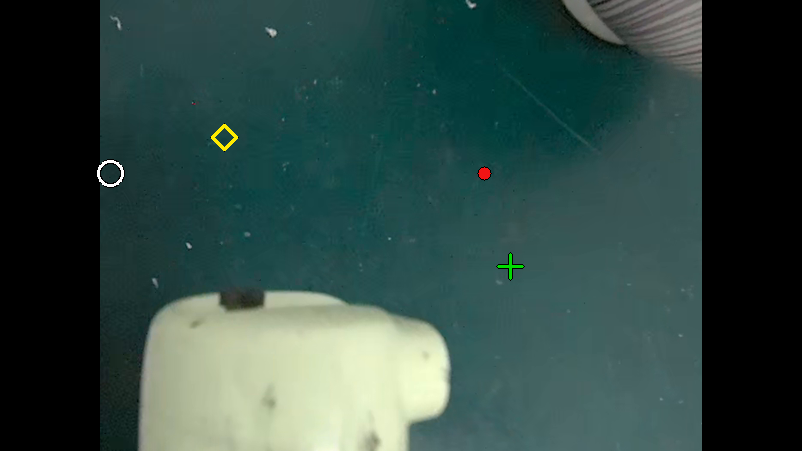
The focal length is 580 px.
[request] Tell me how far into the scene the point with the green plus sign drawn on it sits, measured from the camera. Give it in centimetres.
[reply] I'd estimate 17.4 cm.
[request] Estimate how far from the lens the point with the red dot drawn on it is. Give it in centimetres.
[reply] That's 17.6 cm.
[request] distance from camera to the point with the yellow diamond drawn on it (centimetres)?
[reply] Looks like 14.3 cm.
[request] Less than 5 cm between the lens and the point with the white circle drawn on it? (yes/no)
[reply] no
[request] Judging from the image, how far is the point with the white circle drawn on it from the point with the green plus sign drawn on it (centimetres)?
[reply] Around 11.1 cm, point to point.
